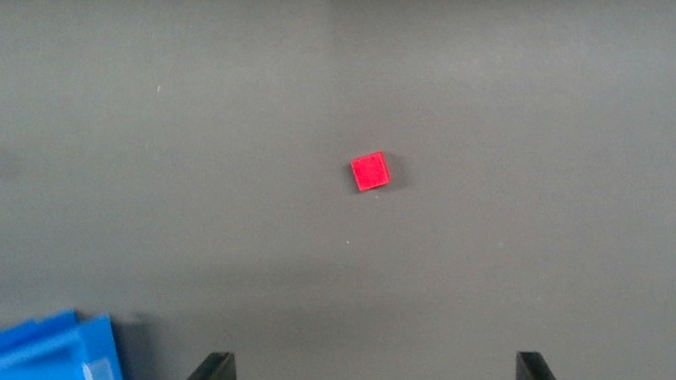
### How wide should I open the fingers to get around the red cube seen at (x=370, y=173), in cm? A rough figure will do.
around 5 cm

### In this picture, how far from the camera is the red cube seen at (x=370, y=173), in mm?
around 574 mm

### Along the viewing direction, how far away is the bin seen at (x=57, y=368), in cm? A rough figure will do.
around 59 cm

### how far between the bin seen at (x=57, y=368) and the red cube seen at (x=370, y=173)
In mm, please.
around 462 mm

